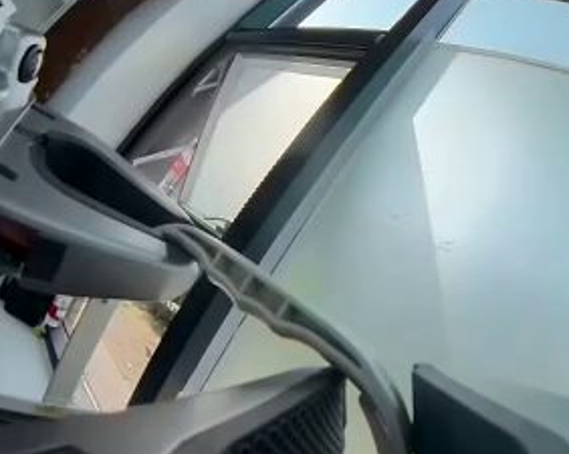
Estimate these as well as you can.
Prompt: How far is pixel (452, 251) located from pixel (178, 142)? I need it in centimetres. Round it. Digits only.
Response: 128

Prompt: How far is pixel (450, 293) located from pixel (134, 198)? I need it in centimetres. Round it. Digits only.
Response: 53

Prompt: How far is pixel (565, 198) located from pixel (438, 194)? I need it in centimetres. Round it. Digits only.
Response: 28

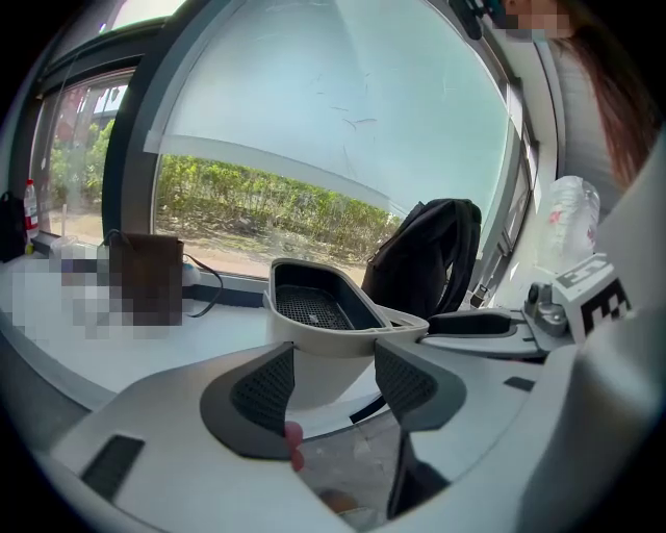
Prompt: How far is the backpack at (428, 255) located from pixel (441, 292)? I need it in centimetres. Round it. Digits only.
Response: 17

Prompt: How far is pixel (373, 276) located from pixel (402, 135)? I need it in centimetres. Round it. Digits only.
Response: 47

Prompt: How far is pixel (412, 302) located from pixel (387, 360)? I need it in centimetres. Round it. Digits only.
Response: 41

